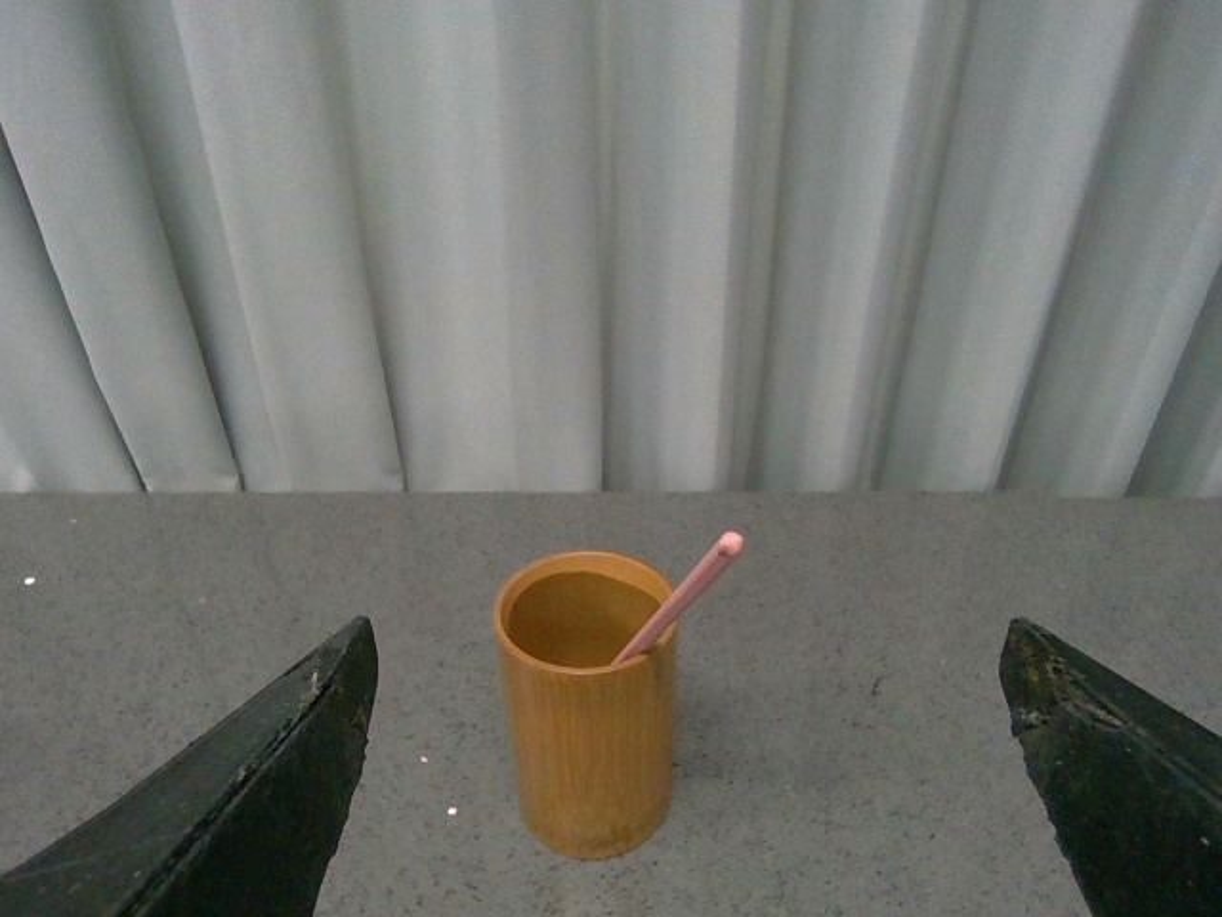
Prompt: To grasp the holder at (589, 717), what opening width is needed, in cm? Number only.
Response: 7.5

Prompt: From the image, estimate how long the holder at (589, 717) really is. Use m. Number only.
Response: 0.149

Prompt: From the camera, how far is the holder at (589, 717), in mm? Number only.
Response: 321

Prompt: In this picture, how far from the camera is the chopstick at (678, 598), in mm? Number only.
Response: 275

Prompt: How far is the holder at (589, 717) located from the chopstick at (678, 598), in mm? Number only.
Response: 82

